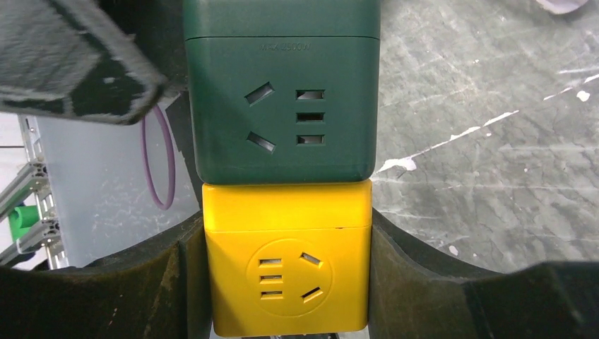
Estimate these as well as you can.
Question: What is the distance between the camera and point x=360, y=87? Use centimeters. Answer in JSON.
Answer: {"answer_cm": 8.9}

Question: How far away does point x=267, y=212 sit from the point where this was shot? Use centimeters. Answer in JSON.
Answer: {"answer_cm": 10.0}

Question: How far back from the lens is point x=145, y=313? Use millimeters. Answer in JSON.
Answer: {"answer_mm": 67}

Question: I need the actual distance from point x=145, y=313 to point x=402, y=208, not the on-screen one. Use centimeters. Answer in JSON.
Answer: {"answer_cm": 23.7}

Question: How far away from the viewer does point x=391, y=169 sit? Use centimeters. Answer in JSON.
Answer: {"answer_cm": 27.5}

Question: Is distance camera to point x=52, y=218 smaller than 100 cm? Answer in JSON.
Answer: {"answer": true}

